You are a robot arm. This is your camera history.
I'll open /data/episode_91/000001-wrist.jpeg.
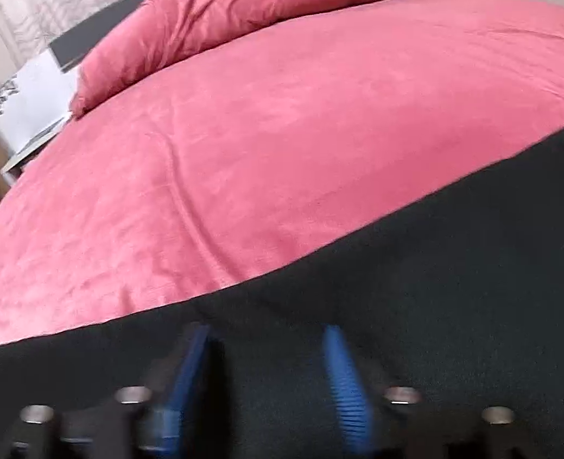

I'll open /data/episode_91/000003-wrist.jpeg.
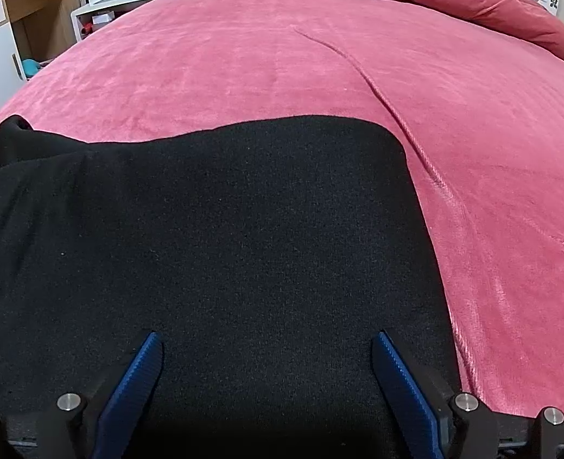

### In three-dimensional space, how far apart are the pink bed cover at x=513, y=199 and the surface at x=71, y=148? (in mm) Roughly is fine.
322

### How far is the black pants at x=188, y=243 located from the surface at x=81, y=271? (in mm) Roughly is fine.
51

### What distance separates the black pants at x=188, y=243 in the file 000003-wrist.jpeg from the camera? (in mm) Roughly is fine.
133

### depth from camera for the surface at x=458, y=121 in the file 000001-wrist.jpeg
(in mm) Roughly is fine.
212

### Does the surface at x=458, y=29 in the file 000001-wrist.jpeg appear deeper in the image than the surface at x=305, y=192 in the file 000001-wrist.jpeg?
Yes

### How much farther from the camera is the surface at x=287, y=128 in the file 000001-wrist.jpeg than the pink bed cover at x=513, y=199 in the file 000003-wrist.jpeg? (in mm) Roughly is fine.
61

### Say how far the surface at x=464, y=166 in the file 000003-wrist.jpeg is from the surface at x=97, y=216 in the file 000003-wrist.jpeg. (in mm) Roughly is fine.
253

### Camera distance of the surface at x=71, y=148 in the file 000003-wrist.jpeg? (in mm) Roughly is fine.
190

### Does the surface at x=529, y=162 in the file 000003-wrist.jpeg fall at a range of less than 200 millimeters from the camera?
No

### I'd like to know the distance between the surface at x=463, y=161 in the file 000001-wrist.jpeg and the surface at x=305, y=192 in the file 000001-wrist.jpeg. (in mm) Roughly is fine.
100

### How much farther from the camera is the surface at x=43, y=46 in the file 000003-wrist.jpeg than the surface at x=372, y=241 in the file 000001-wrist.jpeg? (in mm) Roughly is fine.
1449

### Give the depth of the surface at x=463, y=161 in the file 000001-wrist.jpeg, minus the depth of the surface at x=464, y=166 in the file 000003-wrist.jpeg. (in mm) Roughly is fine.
-56

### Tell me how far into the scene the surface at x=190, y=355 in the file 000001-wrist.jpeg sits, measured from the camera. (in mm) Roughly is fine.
95

